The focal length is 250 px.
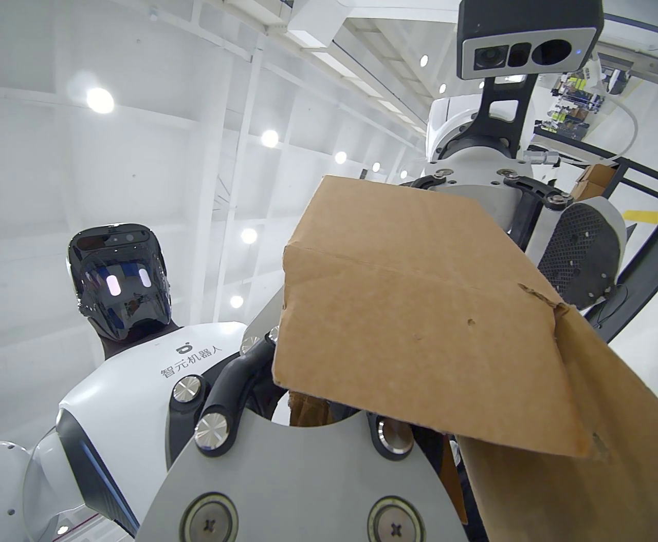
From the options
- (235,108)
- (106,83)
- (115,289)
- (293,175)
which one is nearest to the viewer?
(115,289)

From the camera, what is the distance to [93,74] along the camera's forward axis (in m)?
2.065

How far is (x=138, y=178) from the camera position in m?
2.703

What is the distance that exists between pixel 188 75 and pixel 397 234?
11.386ft

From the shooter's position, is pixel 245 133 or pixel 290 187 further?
pixel 290 187

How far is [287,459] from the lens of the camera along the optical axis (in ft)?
0.181

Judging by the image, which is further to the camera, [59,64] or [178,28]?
[178,28]

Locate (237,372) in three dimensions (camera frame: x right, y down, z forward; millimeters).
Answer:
(-22, 32, 76)

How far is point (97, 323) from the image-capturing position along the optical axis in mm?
377

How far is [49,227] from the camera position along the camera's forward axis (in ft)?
7.772

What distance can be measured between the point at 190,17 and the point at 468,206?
11.605 feet

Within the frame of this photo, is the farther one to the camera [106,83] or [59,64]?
[106,83]

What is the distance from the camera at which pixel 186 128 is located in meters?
2.775

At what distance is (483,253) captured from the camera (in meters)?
0.073

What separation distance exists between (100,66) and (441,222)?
3305 mm

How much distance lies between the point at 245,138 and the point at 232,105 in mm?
398

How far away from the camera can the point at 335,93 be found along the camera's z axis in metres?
3.790

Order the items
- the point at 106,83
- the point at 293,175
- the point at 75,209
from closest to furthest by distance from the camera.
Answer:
the point at 106,83
the point at 75,209
the point at 293,175

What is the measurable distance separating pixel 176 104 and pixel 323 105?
2.134 m

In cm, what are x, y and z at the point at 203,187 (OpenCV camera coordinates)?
(-133.8, -99.2, 307.6)

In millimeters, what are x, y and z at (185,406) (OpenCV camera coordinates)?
(-37, 42, 73)

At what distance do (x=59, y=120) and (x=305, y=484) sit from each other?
330.2 cm

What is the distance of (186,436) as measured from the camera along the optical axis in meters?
0.068
